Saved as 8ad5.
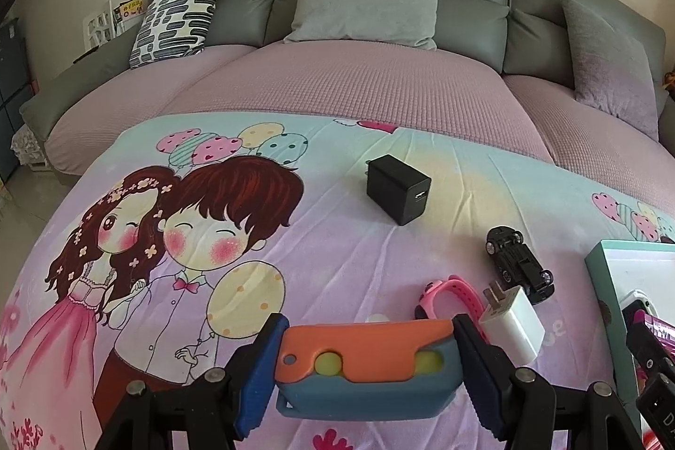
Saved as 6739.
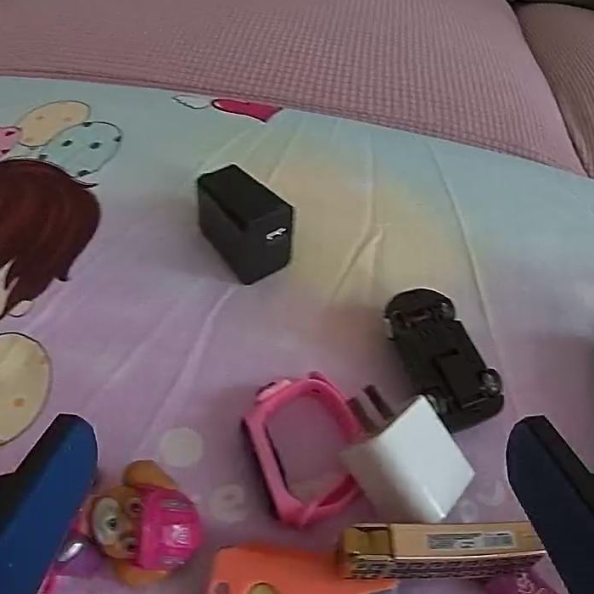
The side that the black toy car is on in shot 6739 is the right.
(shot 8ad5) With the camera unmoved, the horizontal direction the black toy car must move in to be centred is left.
